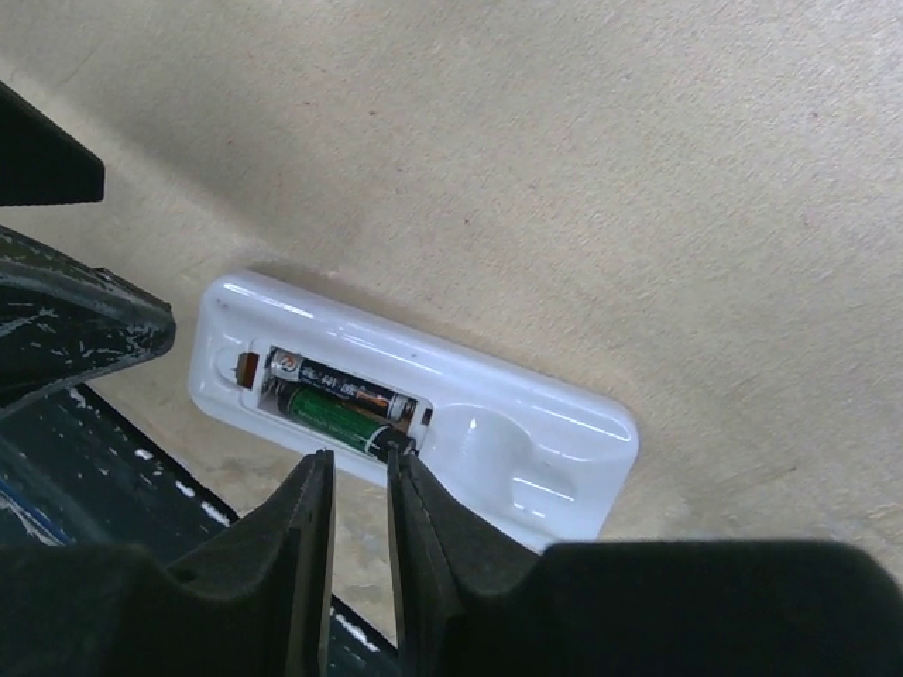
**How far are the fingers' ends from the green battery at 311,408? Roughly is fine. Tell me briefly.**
35 mm from the fingertips.

